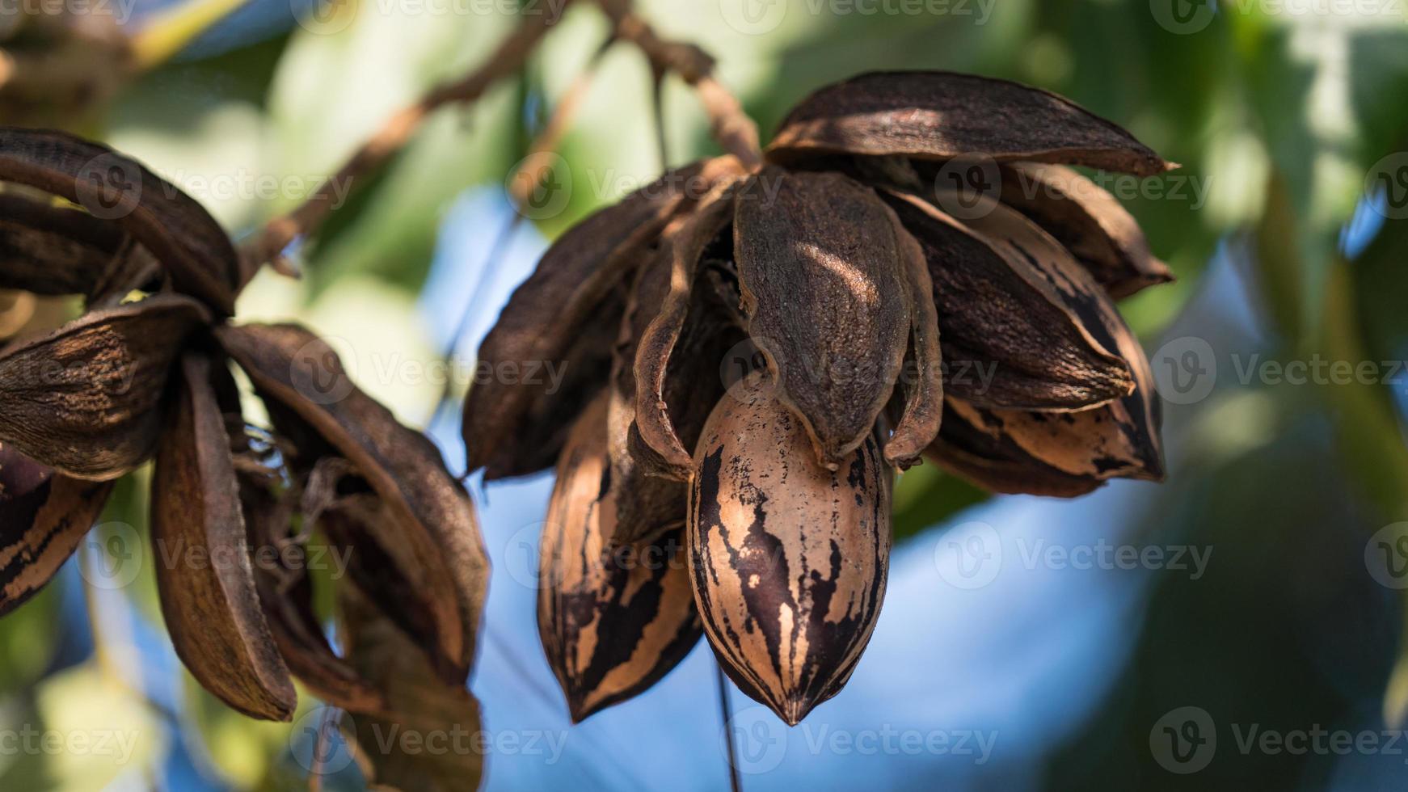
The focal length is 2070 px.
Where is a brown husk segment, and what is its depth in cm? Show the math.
Position in the image: (954, 123)
Edge pixels: (790, 114), (1167, 165)
Span in the image = sqrt((1167 - 790)^2 + (165 - 114)^2) = 380 px
True span ≈ 4.5 cm
Distance from the camera = focal length * true span / span in the image = 2070 * 4.5 / 380 = 24.5 cm
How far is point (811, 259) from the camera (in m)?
0.23
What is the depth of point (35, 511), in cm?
24.0
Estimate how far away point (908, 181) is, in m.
0.25
